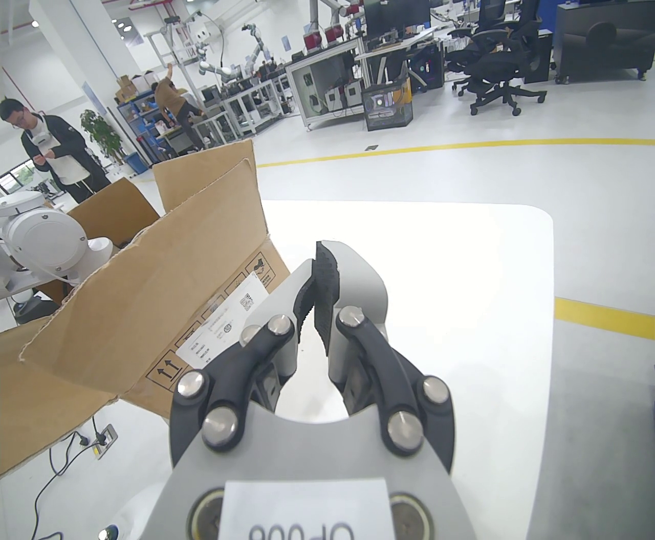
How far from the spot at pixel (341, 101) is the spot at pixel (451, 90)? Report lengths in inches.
roughly 57.0 in
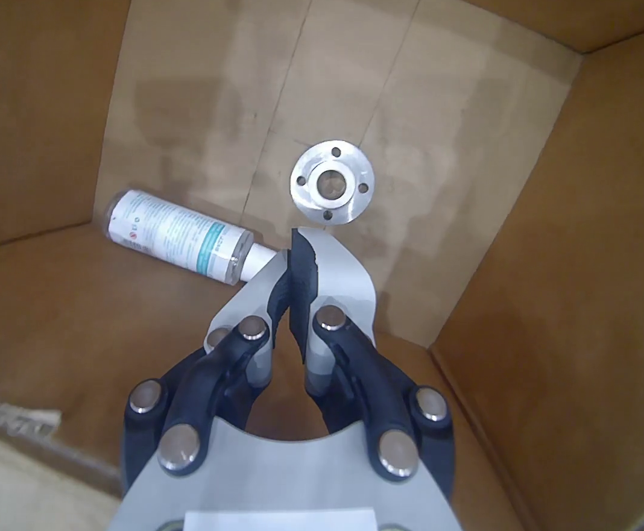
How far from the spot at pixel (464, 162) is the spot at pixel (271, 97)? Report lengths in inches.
roughly 5.4 in
